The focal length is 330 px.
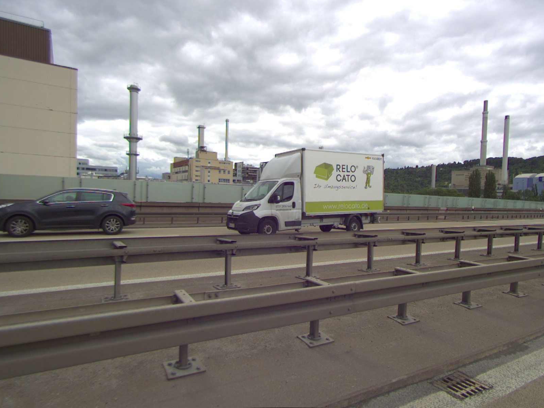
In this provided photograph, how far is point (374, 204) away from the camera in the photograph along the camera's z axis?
1420cm

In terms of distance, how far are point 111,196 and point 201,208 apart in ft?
17.1

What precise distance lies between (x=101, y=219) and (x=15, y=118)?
2604 cm

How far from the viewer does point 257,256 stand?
7.30 m

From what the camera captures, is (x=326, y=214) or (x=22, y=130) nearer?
(x=326, y=214)

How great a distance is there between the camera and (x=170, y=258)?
14.9 ft

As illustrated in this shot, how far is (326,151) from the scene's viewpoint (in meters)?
12.7

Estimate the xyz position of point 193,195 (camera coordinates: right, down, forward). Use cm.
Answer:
(-432, -44, 1878)

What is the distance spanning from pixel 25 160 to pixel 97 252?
34498mm

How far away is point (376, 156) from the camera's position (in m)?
14.2

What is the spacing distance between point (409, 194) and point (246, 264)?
25.3 metres

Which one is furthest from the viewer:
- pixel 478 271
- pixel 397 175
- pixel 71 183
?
pixel 71 183

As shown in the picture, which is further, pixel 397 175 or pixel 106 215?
pixel 397 175

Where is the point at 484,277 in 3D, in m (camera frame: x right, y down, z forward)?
(2.80, 0.93, 4.26)

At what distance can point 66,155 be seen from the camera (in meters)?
32.9

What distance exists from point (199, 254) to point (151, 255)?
2.05 feet

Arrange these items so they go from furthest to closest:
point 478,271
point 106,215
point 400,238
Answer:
point 106,215 → point 400,238 → point 478,271

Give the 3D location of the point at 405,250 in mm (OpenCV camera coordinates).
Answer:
(3433, 1153, 8451)

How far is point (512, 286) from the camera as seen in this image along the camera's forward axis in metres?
5.30

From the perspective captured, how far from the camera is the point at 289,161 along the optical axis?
46.3ft

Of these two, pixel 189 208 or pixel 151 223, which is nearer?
pixel 151 223

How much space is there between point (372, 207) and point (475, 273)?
10.0 metres

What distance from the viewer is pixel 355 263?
20.3ft
